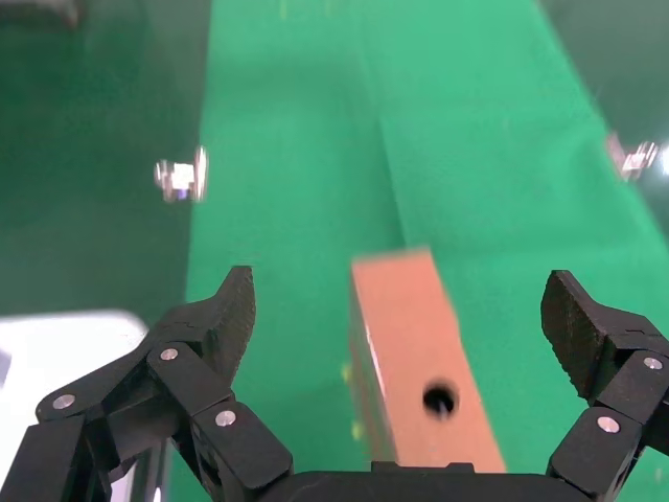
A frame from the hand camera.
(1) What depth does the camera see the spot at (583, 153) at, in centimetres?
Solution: Close to 60.9 centimetres.
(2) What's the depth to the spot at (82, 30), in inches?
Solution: The depth is 70.2 inches.
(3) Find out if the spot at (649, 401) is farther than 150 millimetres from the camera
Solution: nope
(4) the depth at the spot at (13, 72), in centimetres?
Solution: The camera is 170.1 centimetres from the spot at (13, 72).
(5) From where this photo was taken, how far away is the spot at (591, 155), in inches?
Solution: It's about 23.8 inches away.
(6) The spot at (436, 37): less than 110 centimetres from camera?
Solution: yep
